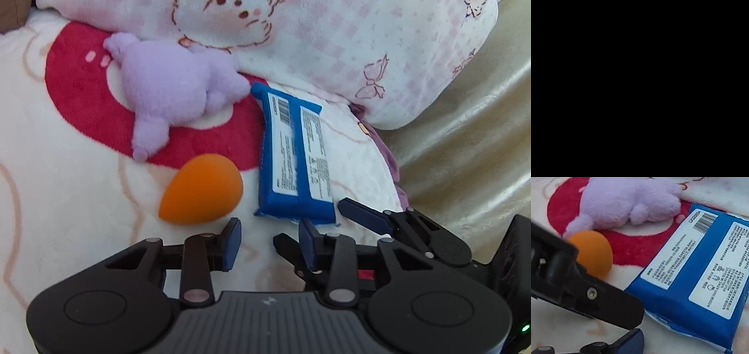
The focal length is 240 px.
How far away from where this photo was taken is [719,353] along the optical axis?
0.14 m

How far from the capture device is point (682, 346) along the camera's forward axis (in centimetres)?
14.9

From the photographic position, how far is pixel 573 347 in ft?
0.51

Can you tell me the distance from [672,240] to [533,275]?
128mm

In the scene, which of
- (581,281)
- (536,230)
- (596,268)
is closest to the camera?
(536,230)

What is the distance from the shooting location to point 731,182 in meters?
0.24

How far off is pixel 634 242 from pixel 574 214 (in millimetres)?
90

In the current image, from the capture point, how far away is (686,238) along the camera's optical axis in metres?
0.19

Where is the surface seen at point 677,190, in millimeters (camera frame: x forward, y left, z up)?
(240, -35, 76)

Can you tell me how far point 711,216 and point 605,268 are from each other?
10.1 cm

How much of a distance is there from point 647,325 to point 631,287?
2.8cm

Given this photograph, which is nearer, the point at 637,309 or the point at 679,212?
the point at 637,309

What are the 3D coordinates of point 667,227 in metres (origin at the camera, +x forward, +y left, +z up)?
(0.238, -0.026, 0.037)

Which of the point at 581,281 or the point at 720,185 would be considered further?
the point at 720,185

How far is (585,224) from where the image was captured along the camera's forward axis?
223 mm

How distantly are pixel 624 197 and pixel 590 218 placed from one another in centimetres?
3.6

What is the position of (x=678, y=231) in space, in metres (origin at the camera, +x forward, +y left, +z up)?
(0.194, -0.030, 0.027)

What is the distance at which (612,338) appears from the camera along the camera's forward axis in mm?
158

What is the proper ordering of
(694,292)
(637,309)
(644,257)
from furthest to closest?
(644,257) → (694,292) → (637,309)

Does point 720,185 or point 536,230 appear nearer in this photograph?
point 536,230

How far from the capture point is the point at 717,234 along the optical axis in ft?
0.63

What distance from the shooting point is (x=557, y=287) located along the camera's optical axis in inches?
3.30
